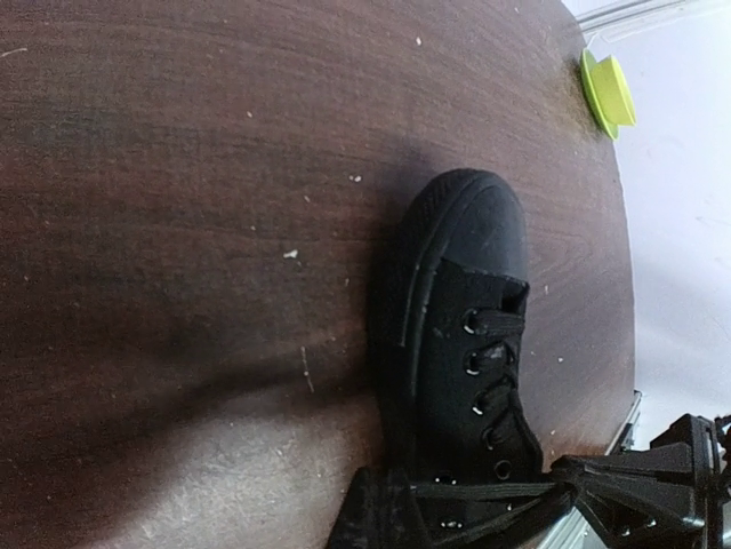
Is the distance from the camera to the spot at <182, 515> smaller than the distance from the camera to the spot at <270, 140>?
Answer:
Yep.
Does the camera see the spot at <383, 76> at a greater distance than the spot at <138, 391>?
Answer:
Yep.
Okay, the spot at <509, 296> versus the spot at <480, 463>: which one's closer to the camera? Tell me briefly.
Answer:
It looks like the spot at <480, 463> is nearer.
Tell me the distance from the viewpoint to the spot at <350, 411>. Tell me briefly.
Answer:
0.155 m, roughly.
